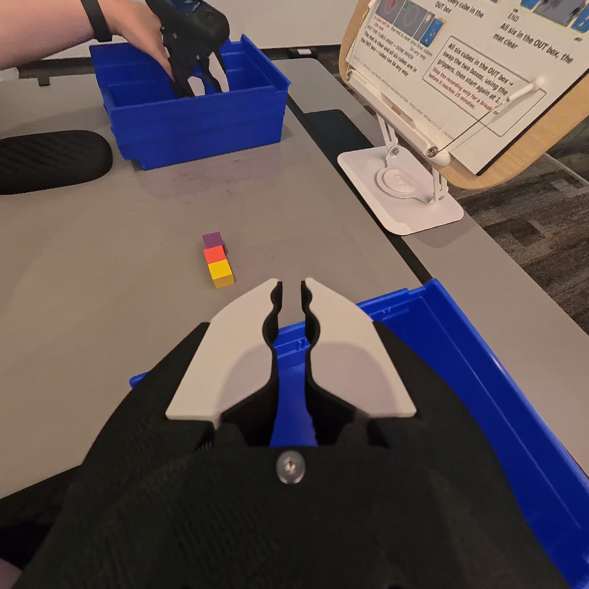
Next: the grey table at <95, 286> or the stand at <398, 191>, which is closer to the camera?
the grey table
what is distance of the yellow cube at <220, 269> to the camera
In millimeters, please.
about 319 millimeters
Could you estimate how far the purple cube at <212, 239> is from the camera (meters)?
about 0.343 meters
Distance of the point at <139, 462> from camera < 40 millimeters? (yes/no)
no
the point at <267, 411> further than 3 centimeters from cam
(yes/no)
yes
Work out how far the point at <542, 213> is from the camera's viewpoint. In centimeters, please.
about 160.7 centimeters
